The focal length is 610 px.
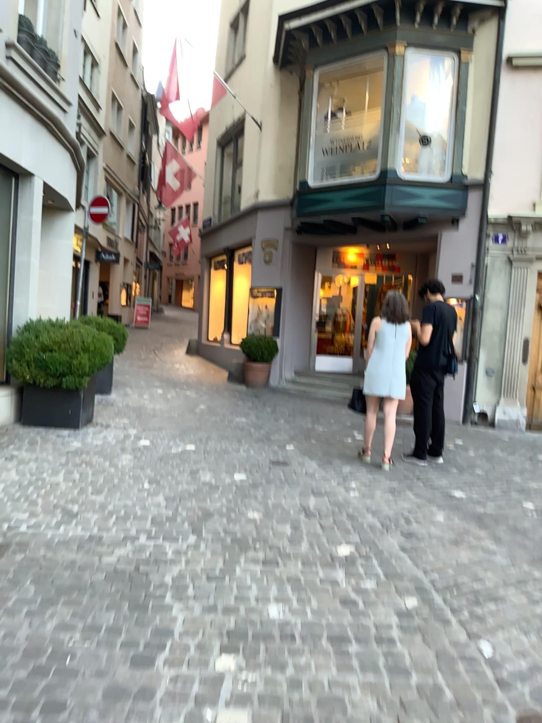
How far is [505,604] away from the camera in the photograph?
2.96 metres

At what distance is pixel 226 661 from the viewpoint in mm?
2307

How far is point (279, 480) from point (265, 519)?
3.03 feet

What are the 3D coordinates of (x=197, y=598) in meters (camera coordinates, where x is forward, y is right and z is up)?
(2.78, -0.33, -1.13)

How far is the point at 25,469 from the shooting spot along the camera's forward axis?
4516mm

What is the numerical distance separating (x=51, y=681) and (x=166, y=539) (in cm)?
137

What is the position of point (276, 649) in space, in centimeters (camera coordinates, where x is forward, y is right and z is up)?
(241, 3, -118)

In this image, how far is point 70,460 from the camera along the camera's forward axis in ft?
15.8

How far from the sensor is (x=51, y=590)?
2.75m

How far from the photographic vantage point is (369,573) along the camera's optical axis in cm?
322

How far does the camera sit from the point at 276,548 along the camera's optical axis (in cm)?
348

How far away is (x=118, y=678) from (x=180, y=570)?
925 millimetres

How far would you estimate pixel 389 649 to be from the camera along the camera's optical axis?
97.5 inches

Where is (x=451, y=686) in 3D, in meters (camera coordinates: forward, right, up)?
(2.25, 0.67, -1.23)

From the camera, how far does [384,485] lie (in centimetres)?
495
